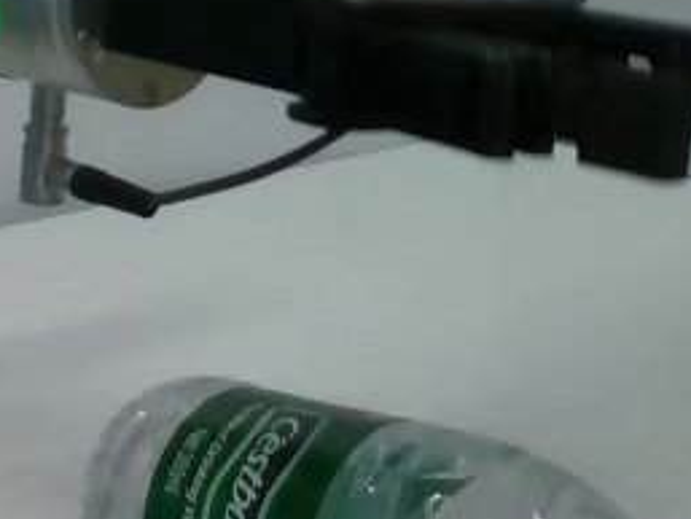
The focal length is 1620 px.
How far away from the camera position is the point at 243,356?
2.080 ft

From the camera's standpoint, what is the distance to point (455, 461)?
1.217 ft

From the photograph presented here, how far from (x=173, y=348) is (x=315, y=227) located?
0.557ft

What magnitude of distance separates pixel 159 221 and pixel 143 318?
0.160 meters

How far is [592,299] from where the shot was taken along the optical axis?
65.4 centimetres

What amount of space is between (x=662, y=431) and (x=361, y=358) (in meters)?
0.138

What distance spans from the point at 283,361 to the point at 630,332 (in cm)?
13.1

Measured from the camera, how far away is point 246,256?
767mm

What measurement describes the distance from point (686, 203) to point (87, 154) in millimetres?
328

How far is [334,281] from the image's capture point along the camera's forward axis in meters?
0.715

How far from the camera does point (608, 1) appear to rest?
0.849 meters

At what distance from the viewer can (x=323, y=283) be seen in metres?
0.713

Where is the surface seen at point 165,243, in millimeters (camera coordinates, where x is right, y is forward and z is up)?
(-87, 803, 8)

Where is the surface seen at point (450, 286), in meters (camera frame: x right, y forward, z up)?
(0.044, 0.690, -0.012)

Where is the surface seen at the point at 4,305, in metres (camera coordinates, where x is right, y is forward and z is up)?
(-0.147, 0.729, -0.019)

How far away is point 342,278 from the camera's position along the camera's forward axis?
719mm

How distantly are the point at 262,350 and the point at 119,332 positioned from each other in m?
0.072

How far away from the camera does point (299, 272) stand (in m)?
0.730
